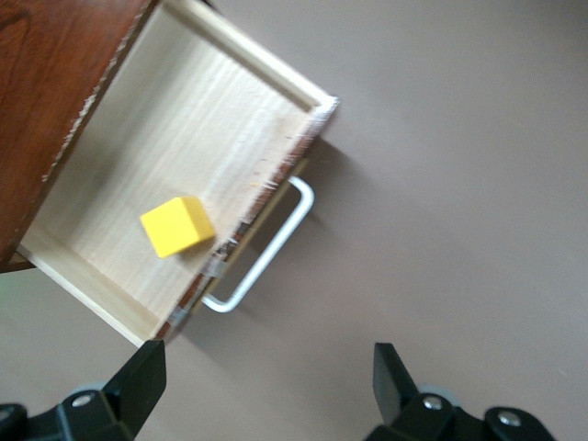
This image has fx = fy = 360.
Along the gripper's pointing direction, the block lies ahead of the fingertips by 8 inches.
The left/right gap between the gripper fingers and the block measures 4 inches left.
In the camera picture, the vertical way to aim at the block is up.
